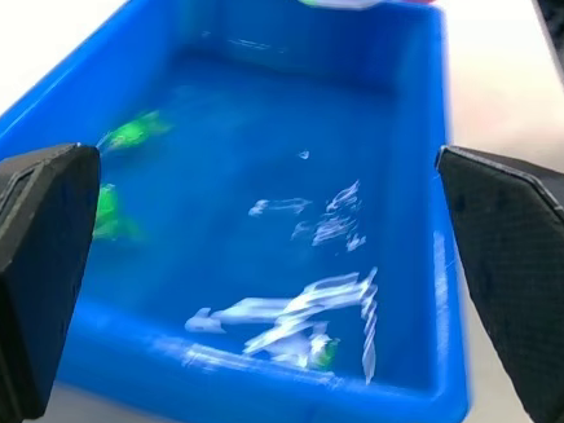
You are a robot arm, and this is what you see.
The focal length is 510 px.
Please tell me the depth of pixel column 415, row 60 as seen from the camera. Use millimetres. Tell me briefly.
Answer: 327 millimeters, roughly.
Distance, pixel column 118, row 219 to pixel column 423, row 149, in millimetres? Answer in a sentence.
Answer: I get 157 millimeters.
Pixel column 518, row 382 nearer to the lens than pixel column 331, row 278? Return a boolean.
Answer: true
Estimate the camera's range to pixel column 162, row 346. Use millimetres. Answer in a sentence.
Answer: The camera is 153 millimeters from pixel column 162, row 346.
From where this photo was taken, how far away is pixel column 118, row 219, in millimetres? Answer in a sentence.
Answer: I'd say 258 millimeters.
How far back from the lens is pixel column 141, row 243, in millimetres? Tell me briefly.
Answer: 249 millimeters or so.
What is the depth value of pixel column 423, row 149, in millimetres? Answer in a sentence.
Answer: It's 247 millimeters away.
